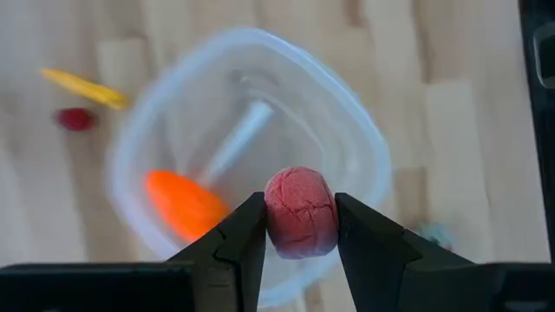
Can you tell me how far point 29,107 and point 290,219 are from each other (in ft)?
0.849

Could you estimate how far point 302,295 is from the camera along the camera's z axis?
0.801ft

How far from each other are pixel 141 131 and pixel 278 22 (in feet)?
0.482

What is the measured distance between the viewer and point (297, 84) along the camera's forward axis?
9.29 inches

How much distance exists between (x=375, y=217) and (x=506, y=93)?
245 mm

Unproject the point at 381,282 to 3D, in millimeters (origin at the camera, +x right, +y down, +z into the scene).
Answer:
(25, 31, 69)

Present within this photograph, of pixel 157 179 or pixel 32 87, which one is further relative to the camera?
pixel 32 87

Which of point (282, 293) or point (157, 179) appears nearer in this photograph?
point (157, 179)

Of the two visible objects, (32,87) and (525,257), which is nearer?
(32,87)

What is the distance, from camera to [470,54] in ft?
0.790

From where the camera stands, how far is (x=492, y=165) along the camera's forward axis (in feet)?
0.806

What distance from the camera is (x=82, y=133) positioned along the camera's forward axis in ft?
0.762

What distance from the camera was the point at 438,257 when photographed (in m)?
0.060

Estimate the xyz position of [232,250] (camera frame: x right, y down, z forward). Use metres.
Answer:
(-0.011, 0.021, 0.064)

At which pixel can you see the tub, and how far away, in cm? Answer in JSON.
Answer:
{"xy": [364, 142], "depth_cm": 24.1}

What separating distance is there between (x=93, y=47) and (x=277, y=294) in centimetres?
25.9

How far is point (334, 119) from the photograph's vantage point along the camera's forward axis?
0.781 feet

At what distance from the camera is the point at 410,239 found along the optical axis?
0.228 feet
